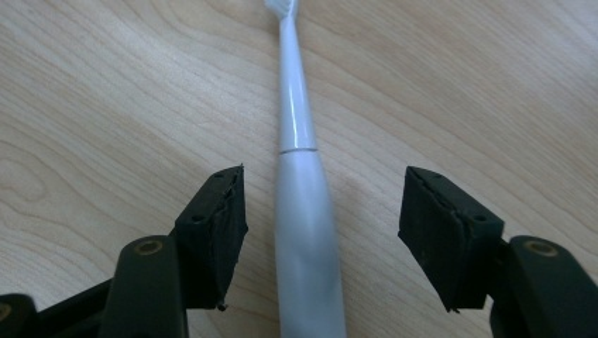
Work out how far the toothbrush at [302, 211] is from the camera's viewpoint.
Approx. 0.115 m
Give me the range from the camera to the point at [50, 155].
Approx. 0.128 m
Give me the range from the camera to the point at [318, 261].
Approx. 0.098 m
